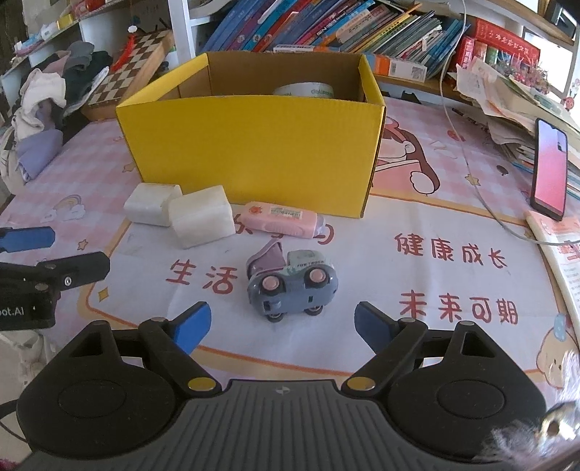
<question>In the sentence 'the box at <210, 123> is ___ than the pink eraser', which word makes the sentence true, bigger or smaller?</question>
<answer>bigger</answer>
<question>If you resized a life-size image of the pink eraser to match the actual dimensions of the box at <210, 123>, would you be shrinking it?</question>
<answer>no</answer>
